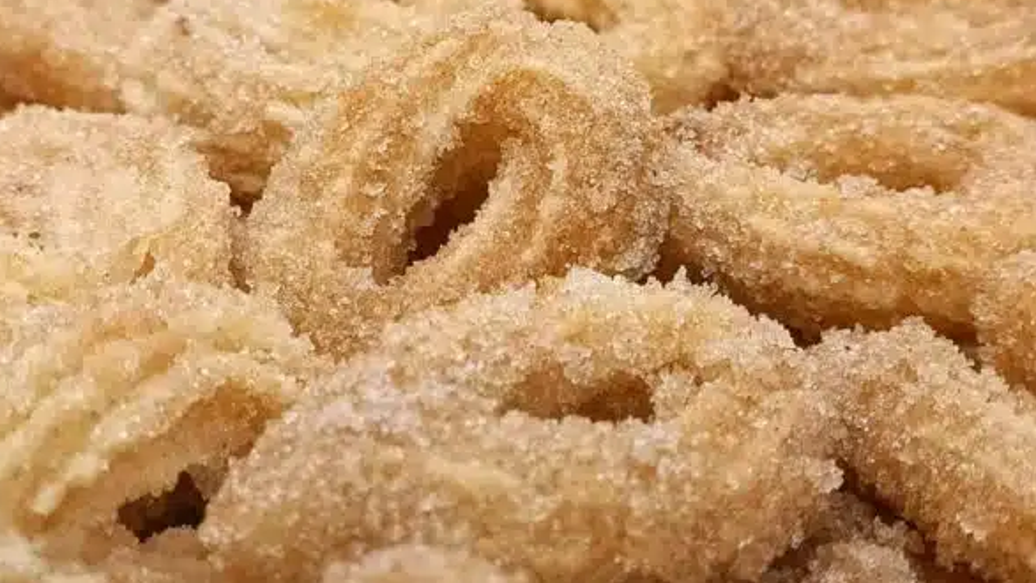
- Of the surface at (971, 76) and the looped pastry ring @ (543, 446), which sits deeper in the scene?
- The more distant is the surface at (971, 76).
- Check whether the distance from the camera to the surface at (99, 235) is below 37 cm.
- Yes.
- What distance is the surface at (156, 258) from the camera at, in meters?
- Maybe 0.293 m.
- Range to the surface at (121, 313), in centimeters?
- It's roughly 27.2 cm from the lens.
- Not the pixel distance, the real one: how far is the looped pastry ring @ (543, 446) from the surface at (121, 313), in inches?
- Approximately 2.1 in.
